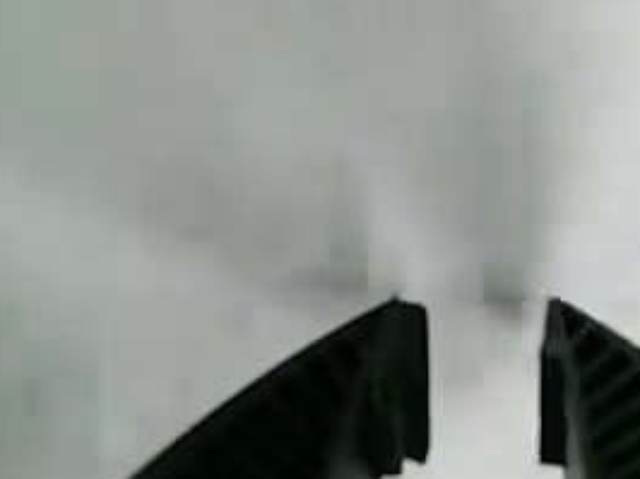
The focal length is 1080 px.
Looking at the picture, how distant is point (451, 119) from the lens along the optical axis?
153 mm

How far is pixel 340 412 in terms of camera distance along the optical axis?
116 millimetres

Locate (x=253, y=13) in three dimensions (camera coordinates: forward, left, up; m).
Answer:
(0.149, 0.009, 0.031)

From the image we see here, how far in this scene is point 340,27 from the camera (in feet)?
0.49

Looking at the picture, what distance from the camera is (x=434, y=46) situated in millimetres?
148

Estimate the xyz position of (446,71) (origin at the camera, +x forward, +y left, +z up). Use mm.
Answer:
(150, -17, 23)

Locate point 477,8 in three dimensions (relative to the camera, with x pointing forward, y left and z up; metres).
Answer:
(0.145, -0.021, 0.031)

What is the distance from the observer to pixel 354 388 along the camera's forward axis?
0.12 metres

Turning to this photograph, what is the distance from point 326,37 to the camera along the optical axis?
0.15m

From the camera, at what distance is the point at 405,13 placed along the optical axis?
0.480ft

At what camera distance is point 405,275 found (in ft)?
0.55

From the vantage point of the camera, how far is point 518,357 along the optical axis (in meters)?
0.17
